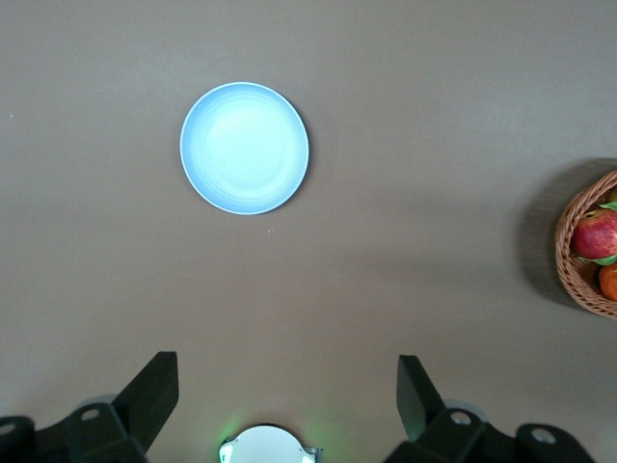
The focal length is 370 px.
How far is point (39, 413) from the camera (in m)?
0.754
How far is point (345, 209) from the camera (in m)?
0.617
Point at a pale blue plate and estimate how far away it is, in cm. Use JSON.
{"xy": [244, 147], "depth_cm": 59.1}
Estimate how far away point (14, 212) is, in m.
0.643
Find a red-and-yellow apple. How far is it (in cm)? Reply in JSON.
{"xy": [596, 233], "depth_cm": 53.0}
